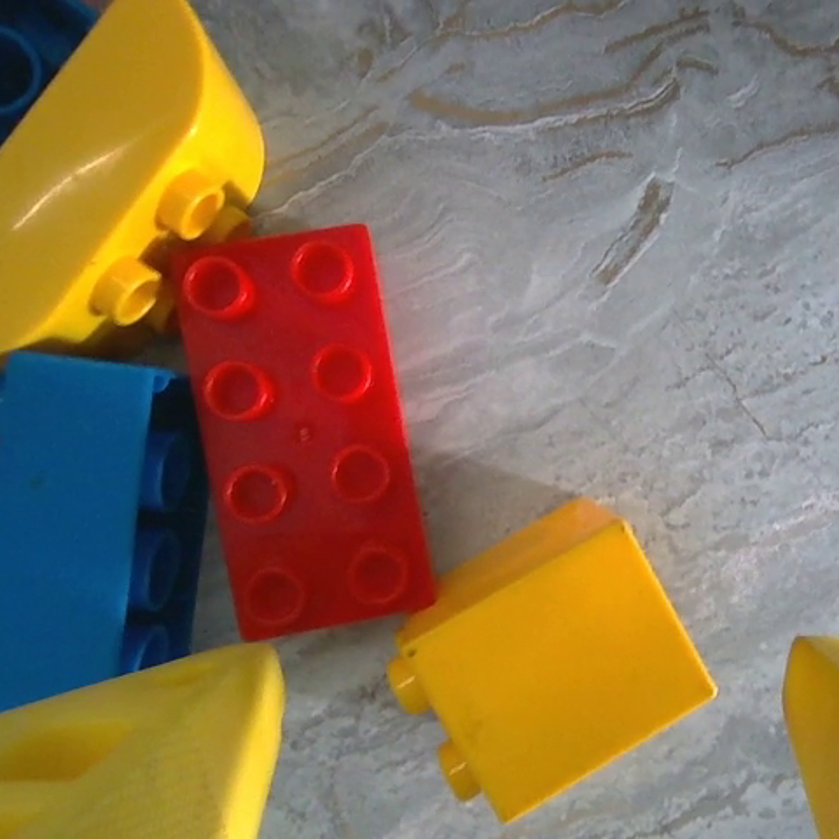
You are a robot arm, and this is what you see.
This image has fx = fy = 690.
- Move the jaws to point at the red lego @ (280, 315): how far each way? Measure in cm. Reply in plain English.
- Lining up the fingers on the red lego @ (280, 315) means moving them 3.9 cm left and 4.0 cm up.
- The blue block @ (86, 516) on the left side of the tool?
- Yep
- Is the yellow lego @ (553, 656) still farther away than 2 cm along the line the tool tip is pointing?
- Nope
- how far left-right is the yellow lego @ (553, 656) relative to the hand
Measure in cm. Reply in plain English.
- I need to move sideways to line up with the yellow lego @ (553, 656), and the move is 0.3 cm right.
